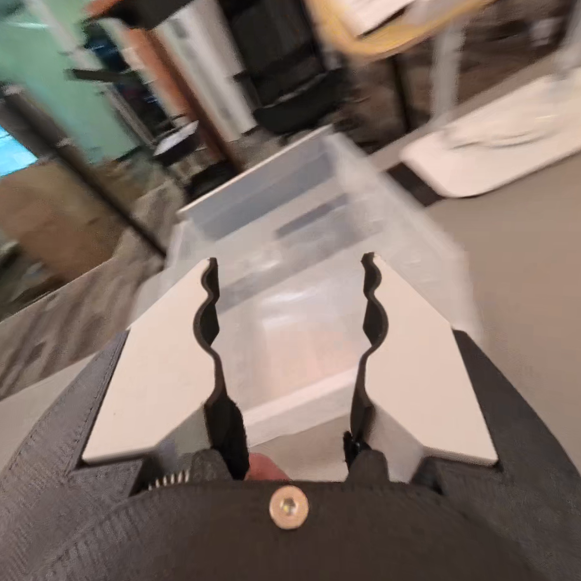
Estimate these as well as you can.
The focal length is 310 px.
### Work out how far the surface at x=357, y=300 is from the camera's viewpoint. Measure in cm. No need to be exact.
I'd say 31 centimetres.

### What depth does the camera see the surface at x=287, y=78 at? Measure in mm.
1863 millimetres from the camera.

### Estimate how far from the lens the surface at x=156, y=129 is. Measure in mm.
3738 millimetres.

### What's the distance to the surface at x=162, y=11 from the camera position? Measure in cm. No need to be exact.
115 centimetres from the camera.

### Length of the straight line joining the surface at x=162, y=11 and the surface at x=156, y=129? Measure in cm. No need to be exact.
Approximately 296 centimetres.

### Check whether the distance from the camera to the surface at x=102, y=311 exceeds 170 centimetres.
Yes

